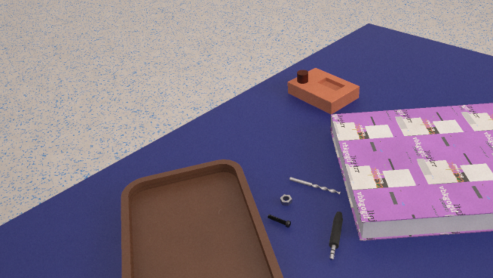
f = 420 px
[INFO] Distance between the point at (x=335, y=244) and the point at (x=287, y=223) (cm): 4.6
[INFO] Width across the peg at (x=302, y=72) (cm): 1.5
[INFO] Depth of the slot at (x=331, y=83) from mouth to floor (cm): 0.5
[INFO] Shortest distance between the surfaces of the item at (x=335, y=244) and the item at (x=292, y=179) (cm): 2.7
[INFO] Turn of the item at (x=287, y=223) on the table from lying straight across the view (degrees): 33
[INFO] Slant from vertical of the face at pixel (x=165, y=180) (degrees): 2
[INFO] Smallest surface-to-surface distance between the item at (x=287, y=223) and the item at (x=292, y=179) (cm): 5.1
